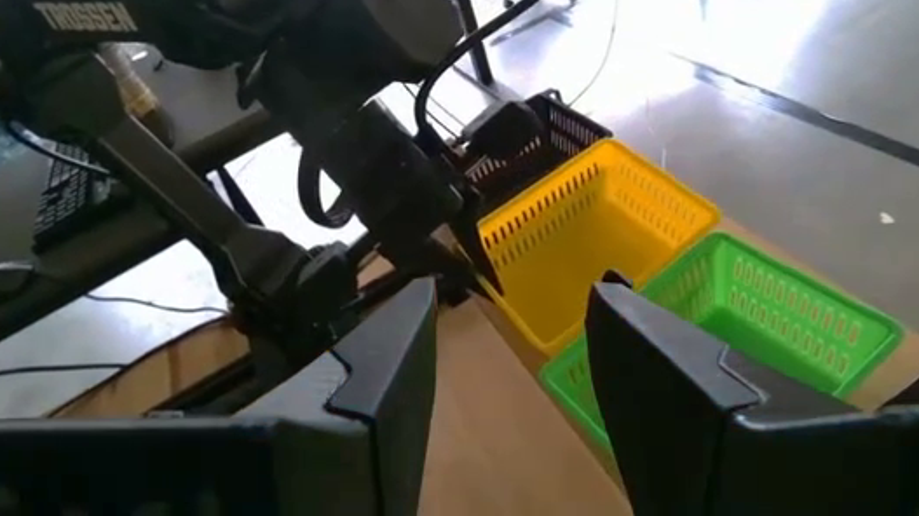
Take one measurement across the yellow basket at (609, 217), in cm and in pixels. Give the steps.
True size ~ 16.2 cm
Edges: (499, 304), (662, 170)
Size in pixels = sqrt((662 - 499)**2 + (304 - 170)**2) = 211 px
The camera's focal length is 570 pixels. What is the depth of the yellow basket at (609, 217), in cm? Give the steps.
Depth = focal length * true size / size in pixels = 570 * 16.2 / 211 = 43.8 cm
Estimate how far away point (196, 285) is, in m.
0.820
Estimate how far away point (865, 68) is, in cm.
218.9
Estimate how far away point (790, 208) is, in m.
1.760
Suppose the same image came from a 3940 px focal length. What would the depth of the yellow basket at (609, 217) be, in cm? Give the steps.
Depth = focal length * true size / size in pixels = 3940 * 16.2 / 211 = 302.5 cm
